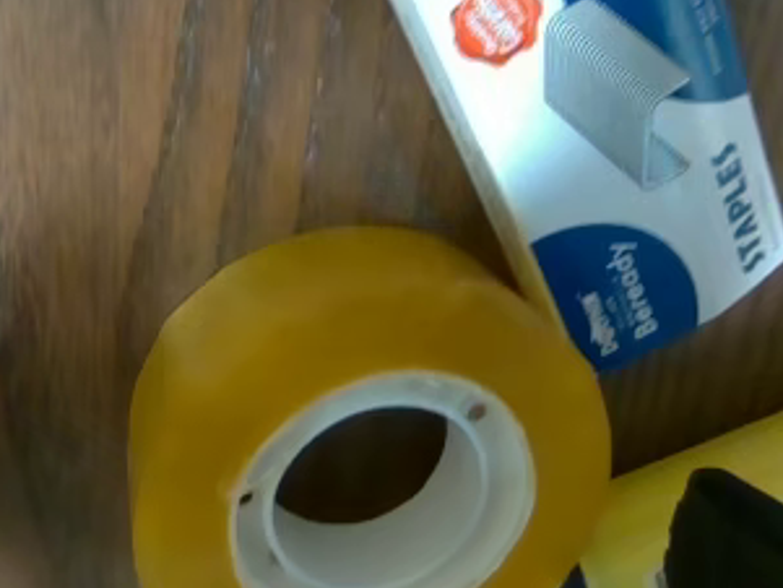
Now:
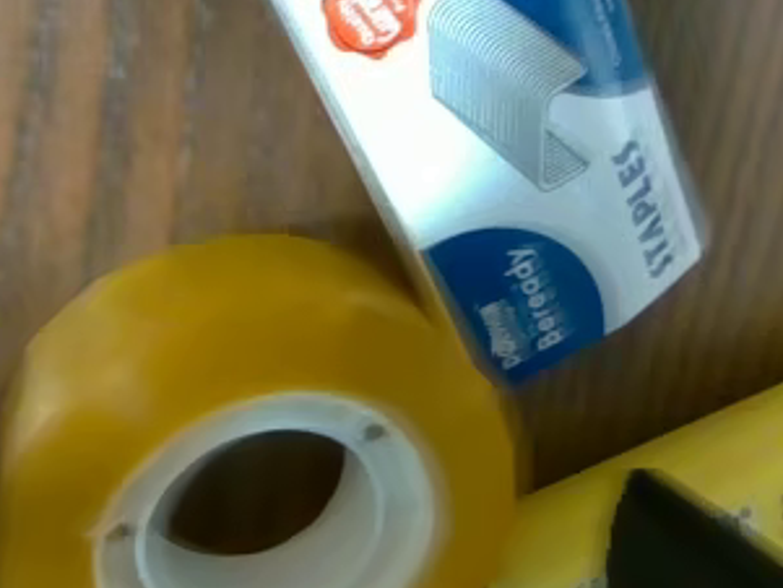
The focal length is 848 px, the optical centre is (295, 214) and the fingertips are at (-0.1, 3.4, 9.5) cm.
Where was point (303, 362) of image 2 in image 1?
[414, 345]
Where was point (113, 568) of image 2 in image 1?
[241, 531]
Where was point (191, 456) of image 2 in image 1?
[315, 429]
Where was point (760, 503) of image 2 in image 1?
out of view
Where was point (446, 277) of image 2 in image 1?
[551, 268]
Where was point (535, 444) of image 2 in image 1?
[623, 430]
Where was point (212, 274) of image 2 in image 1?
[332, 263]
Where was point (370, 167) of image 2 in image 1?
[486, 167]
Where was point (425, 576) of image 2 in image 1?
[521, 548]
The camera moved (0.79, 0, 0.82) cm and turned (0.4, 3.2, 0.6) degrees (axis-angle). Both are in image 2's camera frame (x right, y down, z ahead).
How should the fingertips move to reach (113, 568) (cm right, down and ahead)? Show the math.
Match in image 1: (241, 531)
Lens distortion: small
Without the rotation = (241, 531) rotated by (-0.4, -3.2, -0.6) degrees = (196, 540)
Parallax in x = 196 - 113 = 83 px
Pixels from centre = 196 - 295 = -99 px
Depth = (focal length · move right - pixels from centre · move ahead) / parallax = (848 · 0.79 - (-99) · 0.82) / 83 = (669.92 - (-81.18)) / 83 = 751.1 / 83 = 9.0 cm
Right of the camera = (x - centre x) · depth / focal length = (113 - 295) · 9.0 / 848 = -1.9 cm
Down from the camera = (y - centre y) · depth / focal length = (568 - 214) · 9.0 / 848 = 3.8 cm
From the fingertips = (right, down, depth) - fingertips = (-1.9, 3.8, 9.0) - (-0.1, 3.4, 9.5) = (-1.8, 0.4, -0.5) cm
Between the fingers? yes
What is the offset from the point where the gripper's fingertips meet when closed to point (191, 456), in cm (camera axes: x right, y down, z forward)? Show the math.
Match in image 1: (315, 429)
Lens distortion: small
Without the rotation = (315, 429) rotated by (-0.4, -3.2, -0.6) degrees = (270, 435)
Parallax in x = 270 - 191 = 79 px
Pixels from centre = 270 - 295 = -25 px
Depth = (focal length · move right - pixels from centre · move ahead) / parallax = (848 · 0.79 - (-25) · 0.82) / 79 = (669.92 - (-20.5)) / 79 = 690.42 / 79 = 8.7 cm
Right of the camera = (x - centre x) · depth / focal length = (191 - 295) · 8.7 / 848 = -1.1 cm
Down from the camera = (y - centre y) · depth / focal length = (456 - 214) · 8.7 / 848 = 2.5 cm
From the fingertips = (right, down, depth) - fingertips = (-1.1, 2.5, 8.7) - (-0.1, 3.4, 9.5) = (-1.0, -0.9, -0.8) cm
Between the fingers? maybe
